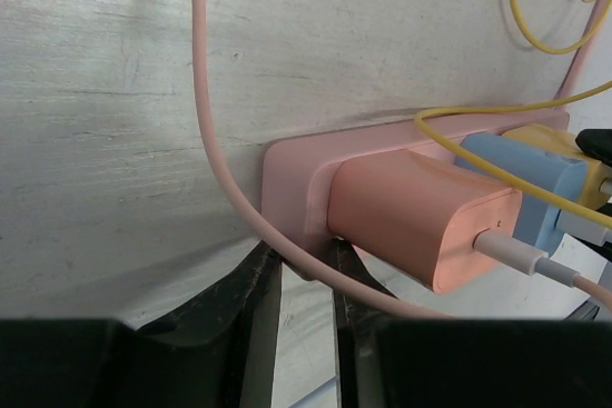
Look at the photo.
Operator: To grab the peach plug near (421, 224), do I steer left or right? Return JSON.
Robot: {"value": "right"}
